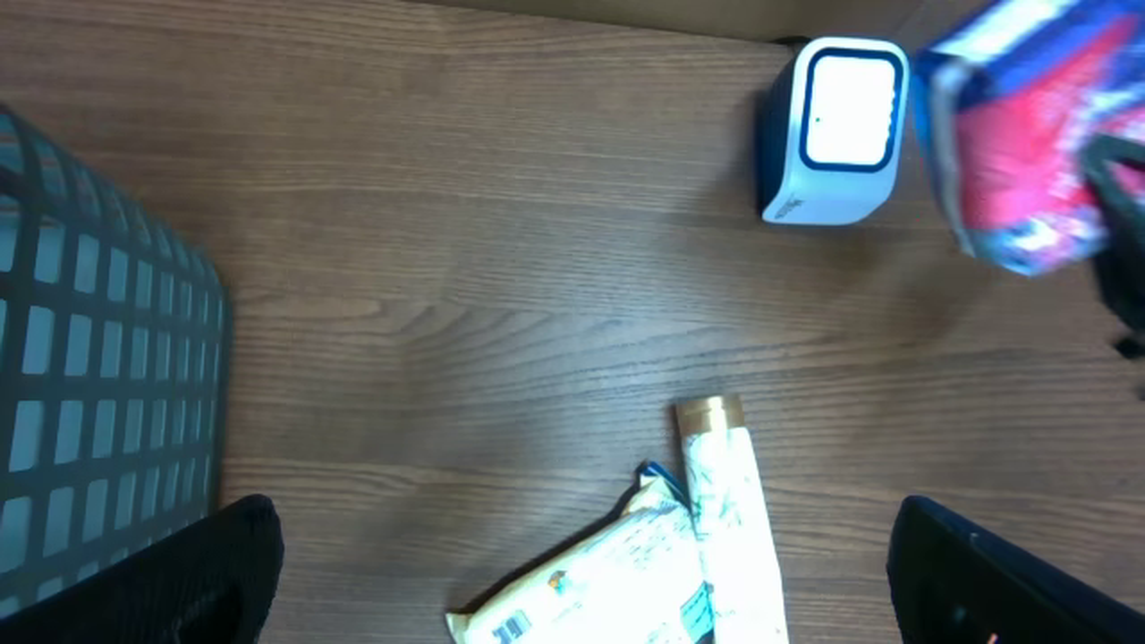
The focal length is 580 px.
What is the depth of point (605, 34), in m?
0.495
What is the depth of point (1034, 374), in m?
0.492
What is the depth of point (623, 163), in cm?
48.1
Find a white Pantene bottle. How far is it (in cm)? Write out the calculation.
Position in the image: (725, 491)
Endpoints: (697, 529), (767, 516)
Size in the image = sqrt((767 - 697)^2 + (529 - 516)^2) = 71 px
Actual size ≈ 5.0 cm
Distance from the camera = focal length * actual size / size in the image = 580 * 5.0 / 71 = 40.8 cm
